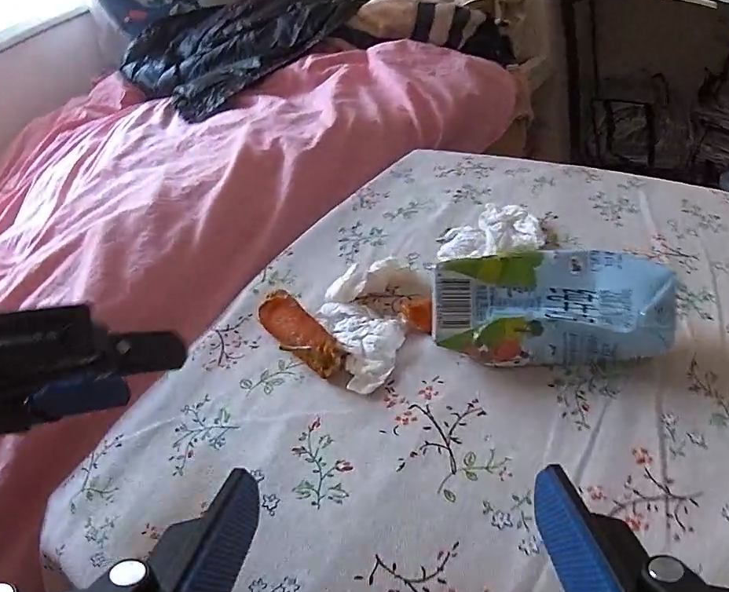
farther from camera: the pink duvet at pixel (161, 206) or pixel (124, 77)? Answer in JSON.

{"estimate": "pixel (124, 77)"}

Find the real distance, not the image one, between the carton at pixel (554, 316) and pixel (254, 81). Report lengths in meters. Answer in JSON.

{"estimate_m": 0.623}

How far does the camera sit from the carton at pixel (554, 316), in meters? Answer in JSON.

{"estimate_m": 0.222}

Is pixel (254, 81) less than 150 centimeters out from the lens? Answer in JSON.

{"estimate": true}

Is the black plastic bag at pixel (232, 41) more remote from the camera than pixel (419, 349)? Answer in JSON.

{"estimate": true}

